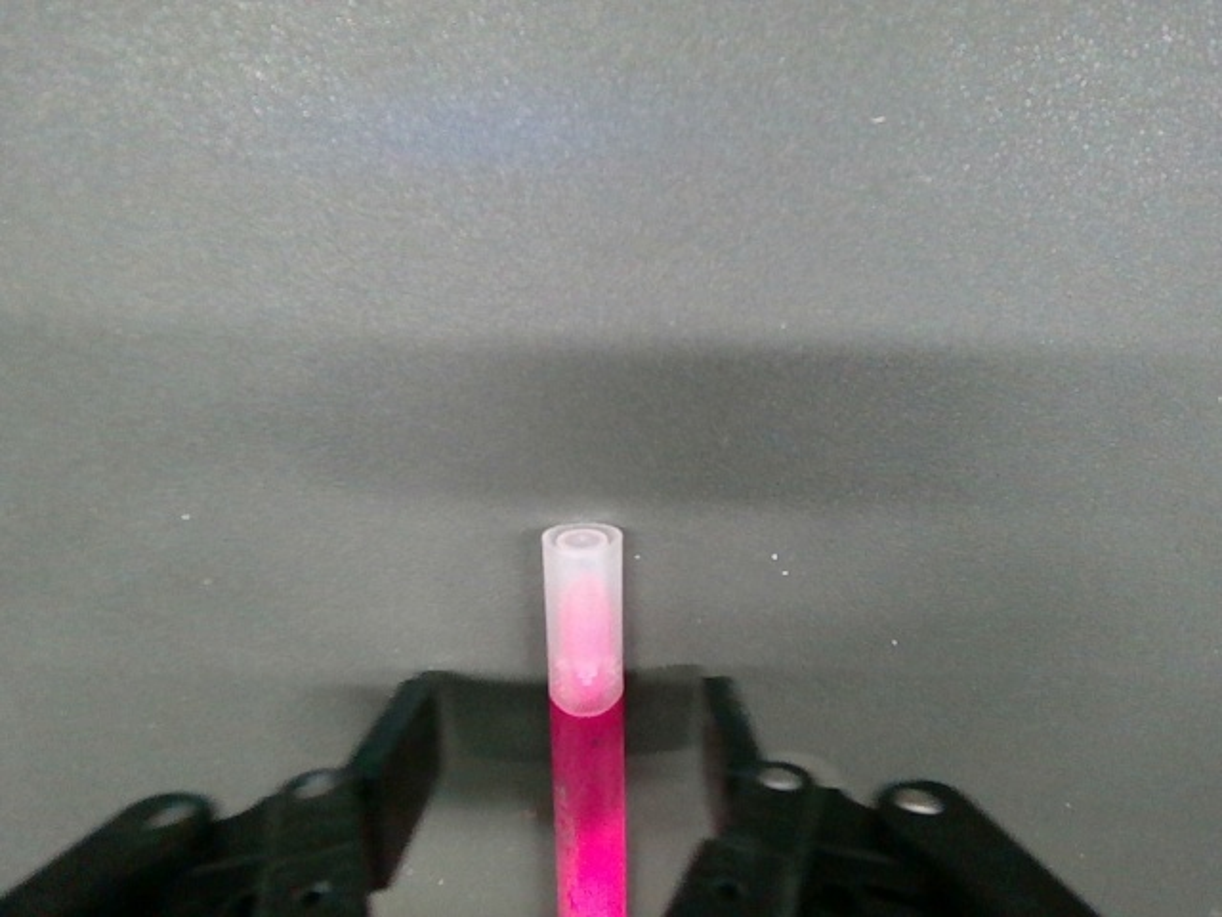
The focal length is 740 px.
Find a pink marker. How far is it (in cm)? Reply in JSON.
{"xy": [583, 554], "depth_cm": 14.2}
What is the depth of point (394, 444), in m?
0.14
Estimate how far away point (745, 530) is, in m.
0.15
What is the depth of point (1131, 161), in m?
0.13
